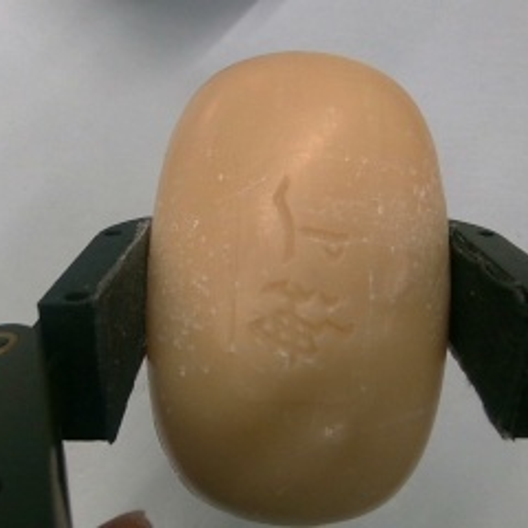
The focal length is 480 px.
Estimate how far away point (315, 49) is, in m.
0.199
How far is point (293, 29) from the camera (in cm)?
20.0
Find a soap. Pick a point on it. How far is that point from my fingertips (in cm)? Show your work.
Where the fingertips would meet: pixel (285, 243), depth ~ 10.8 cm
Soap: pixel (298, 267), depth ~ 7.6 cm
Forward = object depth - fingertip depth = 7.6 - 10.8 = -3.2 cm
Right of the fingertips ~ 0.1 cm
Down from the fingertips ~ 0.5 cm
Total distance = sqrt(forward**2 + right**2 + down**2) = sqrt((-3.2)**2 + 0.1**2 + 0.5**2) = 3.2 cm
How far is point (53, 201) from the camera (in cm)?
18.8
